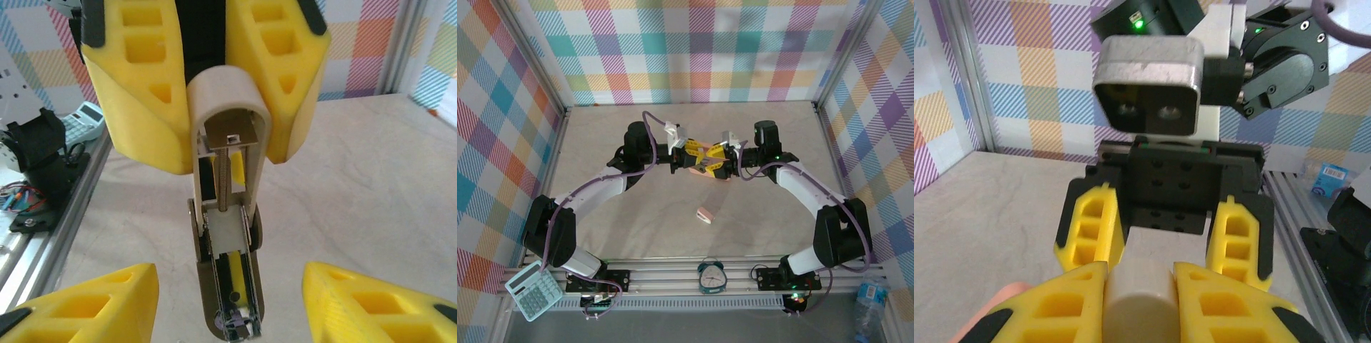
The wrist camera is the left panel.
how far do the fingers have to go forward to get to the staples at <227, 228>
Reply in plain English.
Looks like 1.7 centimetres.
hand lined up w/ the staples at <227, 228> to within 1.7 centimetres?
yes
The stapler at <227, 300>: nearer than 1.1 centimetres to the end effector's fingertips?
no
